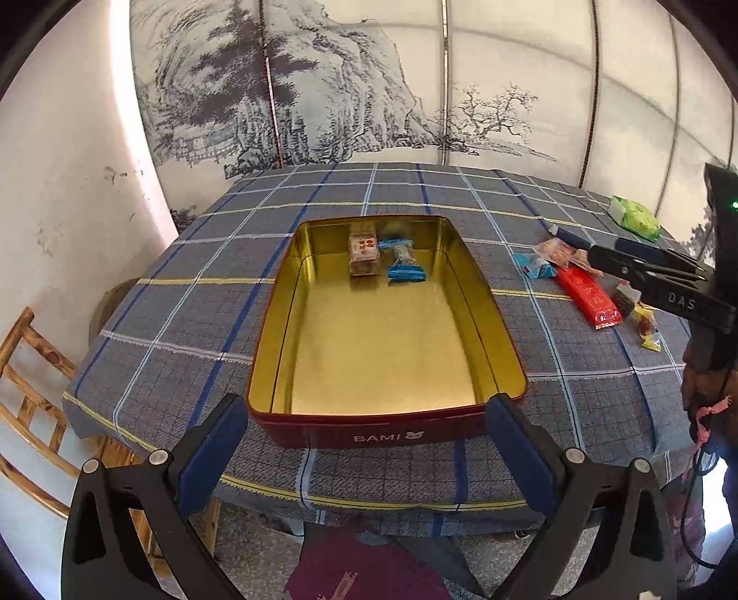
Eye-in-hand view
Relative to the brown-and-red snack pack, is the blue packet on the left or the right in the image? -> Right.
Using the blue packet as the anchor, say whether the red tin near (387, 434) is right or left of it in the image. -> Left.
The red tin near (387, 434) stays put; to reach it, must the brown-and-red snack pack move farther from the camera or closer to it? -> Closer.
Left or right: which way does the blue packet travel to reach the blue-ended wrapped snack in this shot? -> Left.
